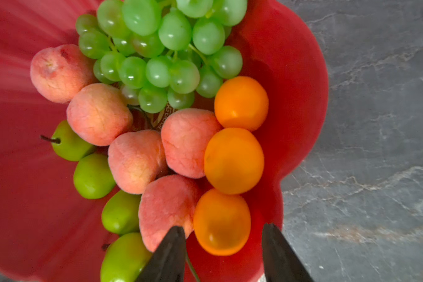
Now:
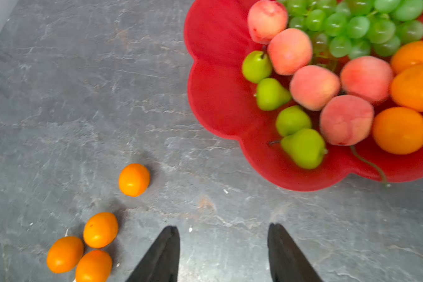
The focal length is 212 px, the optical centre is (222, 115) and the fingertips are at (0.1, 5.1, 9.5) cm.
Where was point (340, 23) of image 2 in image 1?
[135, 72]
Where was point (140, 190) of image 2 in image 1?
out of view
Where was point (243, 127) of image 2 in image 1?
[59, 244]
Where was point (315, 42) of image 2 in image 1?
[126, 96]
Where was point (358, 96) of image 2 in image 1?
[173, 175]
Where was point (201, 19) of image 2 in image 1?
out of view
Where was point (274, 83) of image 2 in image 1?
[88, 167]
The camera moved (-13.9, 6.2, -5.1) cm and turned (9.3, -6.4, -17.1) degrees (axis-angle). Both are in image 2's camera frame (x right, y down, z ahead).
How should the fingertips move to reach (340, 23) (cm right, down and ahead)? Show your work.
In image 1: (135, 72)
Lens distortion: small
Corrected for the turn = (135, 72) rotated by (-9.3, 6.4, 17.1) degrees = (174, 89)
Shift in x = 174 - 340 = -166 px
Pixels from centre = 174 - 222 = -48 px
Depth = (focal length * move right - pixels from centre * move ahead) / shift = (212 * (-13.9) - (-48) * (-5.1)) / (-166) = (-2946.8 - 244.8) / (-166) = -3191.6 / (-166) = 19.2 cm
Right of the camera ≈ 10.7 cm
Down from the camera ≈ -7.9 cm
From the fingertips = (right, down, depth) - fingertips = (10.7, -7.9, 19.2) - (0.1, 5.1, 9.5) = (10.6, -13.0, 9.7) cm
Between the fingers? no
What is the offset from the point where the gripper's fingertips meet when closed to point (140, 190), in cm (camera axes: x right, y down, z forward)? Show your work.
In image 1: out of view, so can't triangulate
Depth ≈ 22.8 cm
Right of the camera ≈ -8.9 cm
Down from the camera ≈ 7.5 cm
From the fingertips = (right, down, depth) - fingertips = (-8.9, 7.5, 22.8) - (0.1, 5.1, 9.5) = (-9.0, 2.4, 13.3) cm
Between the fingers? no
